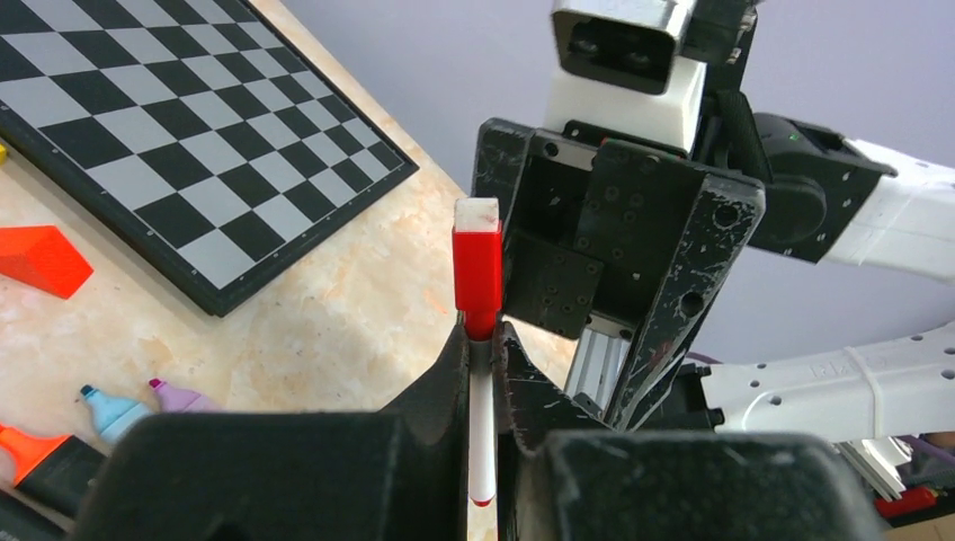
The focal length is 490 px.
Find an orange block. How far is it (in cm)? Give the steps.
Position in the image: (41, 259)
Endpoints: (32, 285), (55, 226)
Size in pixels = sqrt((55 - 32)^2 + (285 - 226)^2) = 63 px
Physical size ≈ 3.3 cm
Depth = focal length * physical size / size in pixels = 490 * 3.3 / 63 = 25.7 cm
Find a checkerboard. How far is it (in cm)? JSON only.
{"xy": [170, 109], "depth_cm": 37.0}
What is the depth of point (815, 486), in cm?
3.2
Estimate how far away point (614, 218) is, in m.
0.194
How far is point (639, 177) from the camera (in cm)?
18.1
